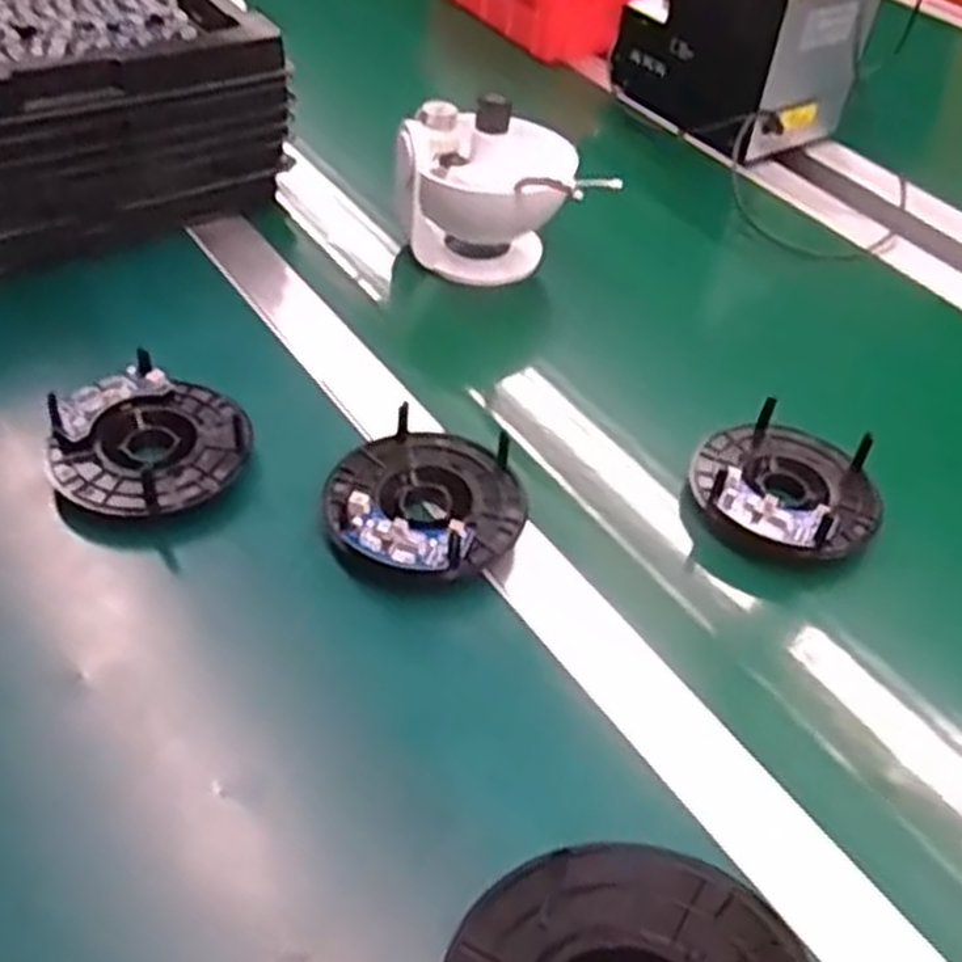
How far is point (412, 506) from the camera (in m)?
0.50
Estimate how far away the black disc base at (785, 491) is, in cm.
55.7
